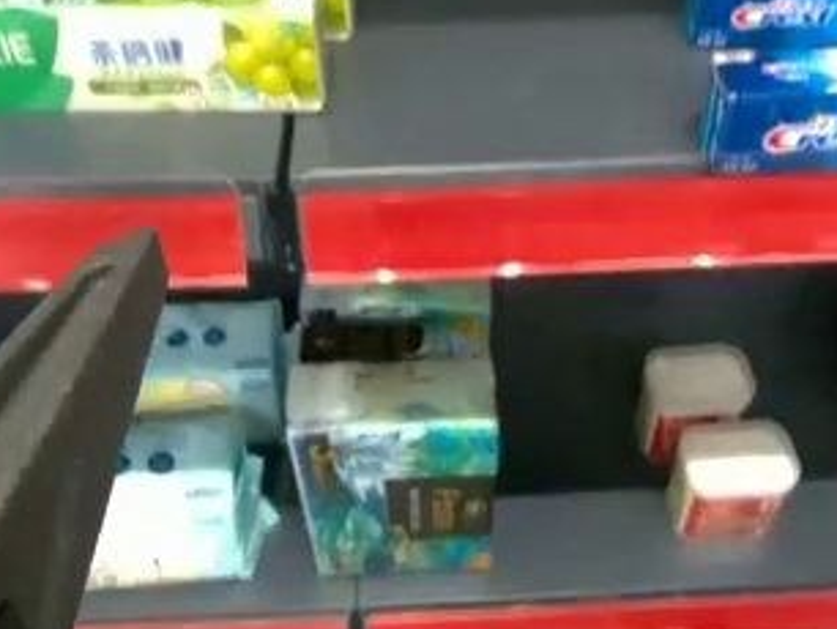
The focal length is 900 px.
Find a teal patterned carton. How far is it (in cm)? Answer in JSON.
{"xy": [395, 430], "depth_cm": 55.1}
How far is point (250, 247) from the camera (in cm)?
38.4
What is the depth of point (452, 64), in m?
0.45
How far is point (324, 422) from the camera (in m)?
0.55
